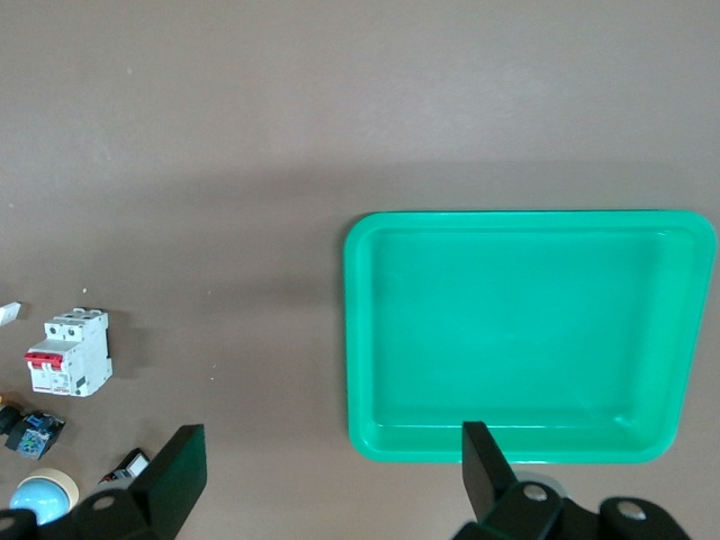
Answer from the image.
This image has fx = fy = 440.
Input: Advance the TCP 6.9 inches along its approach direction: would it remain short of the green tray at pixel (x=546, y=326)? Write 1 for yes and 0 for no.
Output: 1
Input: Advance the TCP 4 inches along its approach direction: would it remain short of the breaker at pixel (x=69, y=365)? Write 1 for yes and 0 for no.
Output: 1
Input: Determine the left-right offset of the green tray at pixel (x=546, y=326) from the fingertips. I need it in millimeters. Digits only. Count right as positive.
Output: 198
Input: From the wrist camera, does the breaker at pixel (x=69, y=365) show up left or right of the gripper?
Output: left
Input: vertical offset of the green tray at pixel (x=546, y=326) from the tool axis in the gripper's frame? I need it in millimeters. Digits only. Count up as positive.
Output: -27
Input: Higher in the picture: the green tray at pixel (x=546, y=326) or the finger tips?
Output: the green tray at pixel (x=546, y=326)
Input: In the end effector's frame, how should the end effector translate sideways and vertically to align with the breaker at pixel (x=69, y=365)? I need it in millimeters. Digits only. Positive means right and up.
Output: (-259, -54)
